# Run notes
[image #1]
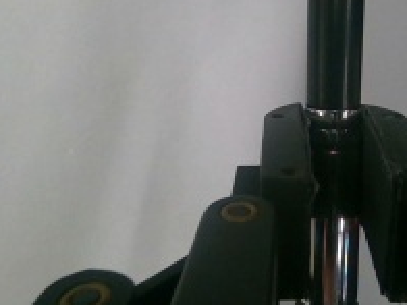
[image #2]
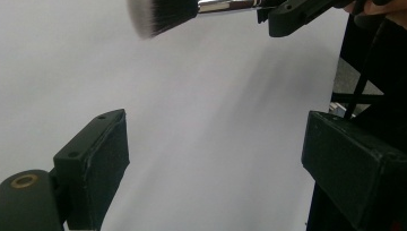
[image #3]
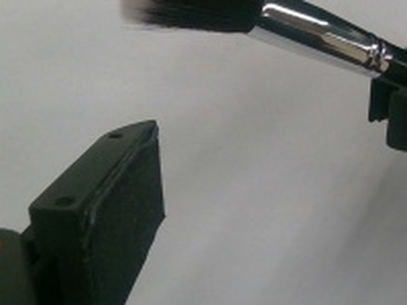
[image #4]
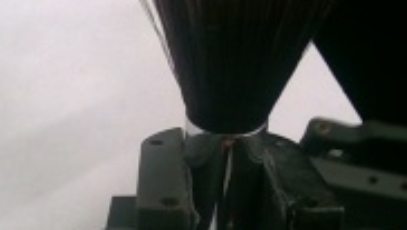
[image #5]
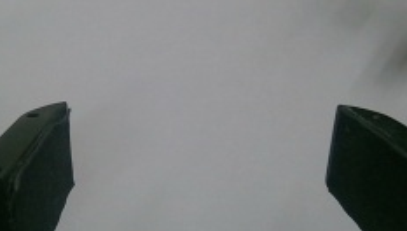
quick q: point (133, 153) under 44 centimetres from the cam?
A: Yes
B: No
A: Yes
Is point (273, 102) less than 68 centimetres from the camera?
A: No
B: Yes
B: Yes
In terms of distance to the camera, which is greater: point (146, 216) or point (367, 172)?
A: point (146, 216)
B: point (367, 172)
A: point (146, 216)
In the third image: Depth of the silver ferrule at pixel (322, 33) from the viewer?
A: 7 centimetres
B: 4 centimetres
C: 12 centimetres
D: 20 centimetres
C: 12 centimetres
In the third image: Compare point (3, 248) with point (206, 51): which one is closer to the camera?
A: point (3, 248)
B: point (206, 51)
A: point (3, 248)
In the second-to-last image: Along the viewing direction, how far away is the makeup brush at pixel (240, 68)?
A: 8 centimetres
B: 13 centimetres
A: 8 centimetres
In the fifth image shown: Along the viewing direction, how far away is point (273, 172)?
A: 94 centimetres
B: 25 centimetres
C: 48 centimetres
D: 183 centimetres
B: 25 centimetres
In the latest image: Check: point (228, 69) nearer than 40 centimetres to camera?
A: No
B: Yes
B: Yes
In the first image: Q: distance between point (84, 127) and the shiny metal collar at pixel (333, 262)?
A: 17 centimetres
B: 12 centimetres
B: 12 centimetres
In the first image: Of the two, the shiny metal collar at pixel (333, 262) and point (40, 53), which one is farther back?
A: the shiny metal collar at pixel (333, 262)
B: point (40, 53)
B: point (40, 53)
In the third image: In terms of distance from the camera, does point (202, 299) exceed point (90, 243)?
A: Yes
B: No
A: Yes
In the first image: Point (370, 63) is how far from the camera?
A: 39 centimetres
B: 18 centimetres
B: 18 centimetres
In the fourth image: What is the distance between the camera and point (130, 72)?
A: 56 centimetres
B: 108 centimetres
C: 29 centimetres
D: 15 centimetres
C: 29 centimetres
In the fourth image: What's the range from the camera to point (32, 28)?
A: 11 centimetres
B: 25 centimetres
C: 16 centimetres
B: 25 centimetres
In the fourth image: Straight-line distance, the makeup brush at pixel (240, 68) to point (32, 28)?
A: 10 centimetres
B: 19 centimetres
B: 19 centimetres
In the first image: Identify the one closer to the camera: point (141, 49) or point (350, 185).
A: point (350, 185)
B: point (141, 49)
A: point (350, 185)
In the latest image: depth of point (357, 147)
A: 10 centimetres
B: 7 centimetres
A: 10 centimetres
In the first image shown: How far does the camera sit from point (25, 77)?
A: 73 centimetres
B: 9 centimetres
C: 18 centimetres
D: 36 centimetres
C: 18 centimetres
